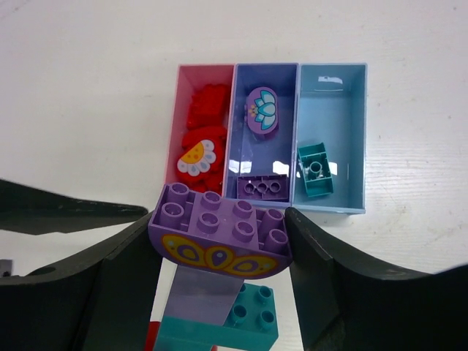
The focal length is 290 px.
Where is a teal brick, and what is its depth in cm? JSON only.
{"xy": [249, 329], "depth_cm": 15.4}
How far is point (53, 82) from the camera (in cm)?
48.0
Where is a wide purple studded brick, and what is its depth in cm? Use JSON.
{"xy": [207, 232], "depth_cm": 11.9}
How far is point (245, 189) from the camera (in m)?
0.36
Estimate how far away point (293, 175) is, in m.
0.31
